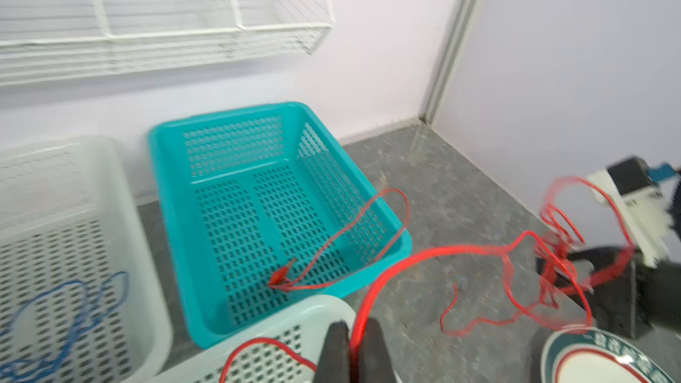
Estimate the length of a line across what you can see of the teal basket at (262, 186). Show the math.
Real size ~ 26.2 cm
Opposite edges: (169, 241), (359, 170)
Size in the image = sqrt((359 - 169)**2 + (241 - 170)**2) = 203 px
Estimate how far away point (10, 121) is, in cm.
40.0
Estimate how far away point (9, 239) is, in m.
0.431
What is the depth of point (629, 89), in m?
0.529
